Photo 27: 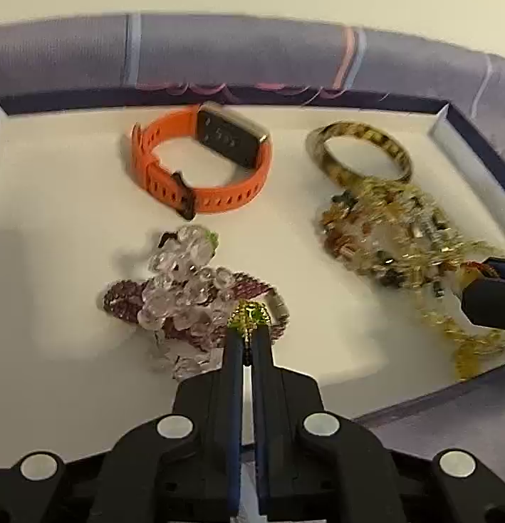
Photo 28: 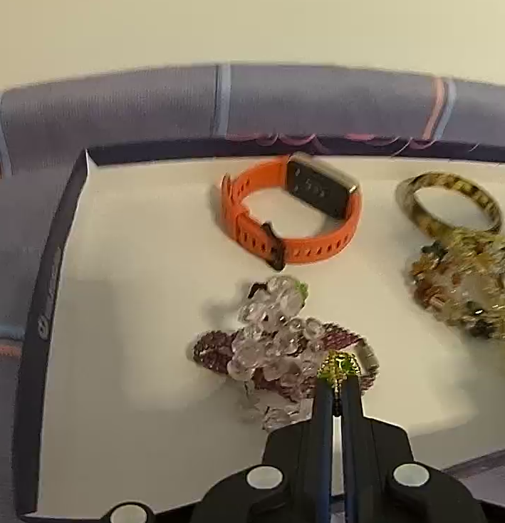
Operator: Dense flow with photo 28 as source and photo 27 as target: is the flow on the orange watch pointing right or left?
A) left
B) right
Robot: A
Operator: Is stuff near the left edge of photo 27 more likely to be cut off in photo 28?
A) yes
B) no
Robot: B
